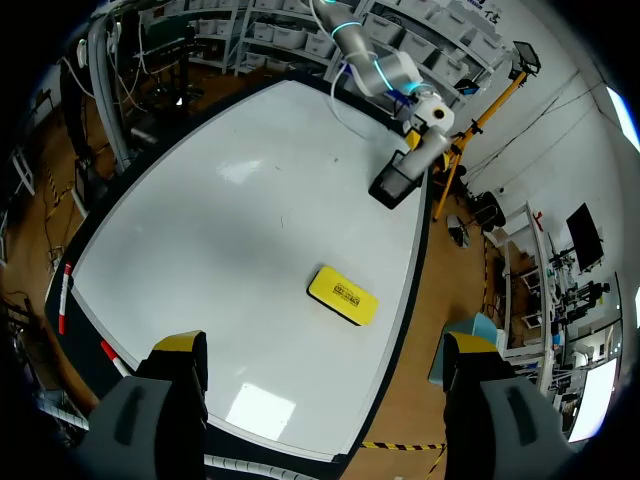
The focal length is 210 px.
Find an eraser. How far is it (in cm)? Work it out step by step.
Pixel: (342, 296)
Opposite edges: (334, 311), (353, 283)
Span in pixels = sqrt((353 - 334)^2 + (311 - 283)^2) = 34 px
Actual span: about 5.3 cm
Depth = focal length * actual span / span in pixels = 210 * 5.3 / 34 = 32.7 cm
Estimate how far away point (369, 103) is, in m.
0.686
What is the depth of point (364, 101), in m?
0.682
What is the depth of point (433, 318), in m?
1.335
